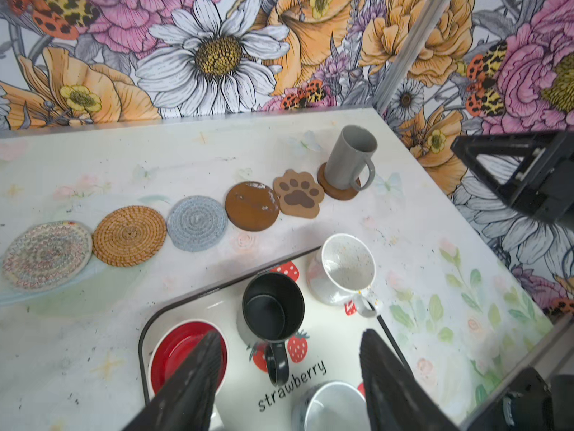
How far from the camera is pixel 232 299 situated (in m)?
0.396

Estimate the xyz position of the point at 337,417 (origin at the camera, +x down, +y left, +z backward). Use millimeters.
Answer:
(236, -63, -310)

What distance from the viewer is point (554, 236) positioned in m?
0.541

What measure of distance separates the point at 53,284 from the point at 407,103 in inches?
37.62

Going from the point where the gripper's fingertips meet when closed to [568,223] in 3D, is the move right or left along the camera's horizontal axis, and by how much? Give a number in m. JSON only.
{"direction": "right", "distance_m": 0.238}

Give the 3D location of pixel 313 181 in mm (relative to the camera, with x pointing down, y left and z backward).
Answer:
(-77, -64, -570)

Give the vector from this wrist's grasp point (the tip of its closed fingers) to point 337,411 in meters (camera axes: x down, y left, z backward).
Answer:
(0.181, -0.062, -0.213)

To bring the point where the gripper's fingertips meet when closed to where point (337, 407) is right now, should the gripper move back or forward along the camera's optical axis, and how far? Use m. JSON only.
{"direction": "forward", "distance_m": 0.210}

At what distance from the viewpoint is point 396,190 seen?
0.629 metres

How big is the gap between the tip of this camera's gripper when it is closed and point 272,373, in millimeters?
285

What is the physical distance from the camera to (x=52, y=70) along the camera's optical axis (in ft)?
1.445

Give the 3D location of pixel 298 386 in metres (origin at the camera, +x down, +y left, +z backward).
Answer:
(0.230, -0.017, -0.355)

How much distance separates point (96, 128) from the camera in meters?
0.520

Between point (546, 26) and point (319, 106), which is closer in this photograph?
point (546, 26)

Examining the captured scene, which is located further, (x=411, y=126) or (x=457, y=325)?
(x=411, y=126)

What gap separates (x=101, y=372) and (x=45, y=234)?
219mm

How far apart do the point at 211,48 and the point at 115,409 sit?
59.7 centimetres

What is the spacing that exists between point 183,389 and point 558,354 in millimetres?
742

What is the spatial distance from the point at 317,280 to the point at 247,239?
0.157m

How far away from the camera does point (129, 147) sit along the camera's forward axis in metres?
0.509

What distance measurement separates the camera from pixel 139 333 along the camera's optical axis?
350 millimetres

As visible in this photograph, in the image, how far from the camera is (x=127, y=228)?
0.415 m

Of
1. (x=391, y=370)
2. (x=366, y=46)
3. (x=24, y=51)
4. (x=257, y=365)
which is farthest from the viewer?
(x=366, y=46)

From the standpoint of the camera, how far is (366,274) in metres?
0.385

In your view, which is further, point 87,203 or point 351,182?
point 351,182

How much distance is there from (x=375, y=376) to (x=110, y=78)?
0.639 meters

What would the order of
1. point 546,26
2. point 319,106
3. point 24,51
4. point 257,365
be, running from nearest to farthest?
point 257,365 → point 24,51 → point 546,26 → point 319,106
